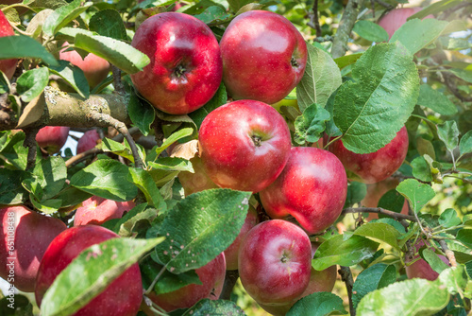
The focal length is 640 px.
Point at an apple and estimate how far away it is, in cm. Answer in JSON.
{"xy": [177, 62], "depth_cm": 47.4}
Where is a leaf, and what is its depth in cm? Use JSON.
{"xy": [376, 98], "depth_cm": 48.8}
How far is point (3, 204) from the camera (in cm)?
47.6
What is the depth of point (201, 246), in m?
0.40
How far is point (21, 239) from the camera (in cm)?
46.9
